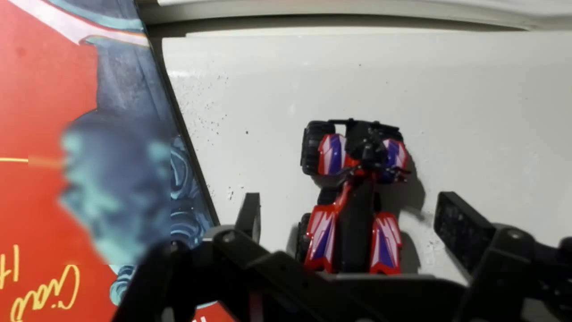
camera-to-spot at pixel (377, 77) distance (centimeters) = 20
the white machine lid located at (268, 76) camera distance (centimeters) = 20
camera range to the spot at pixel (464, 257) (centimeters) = 13
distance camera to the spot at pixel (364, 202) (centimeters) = 15
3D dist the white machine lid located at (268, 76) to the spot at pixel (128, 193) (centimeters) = 11
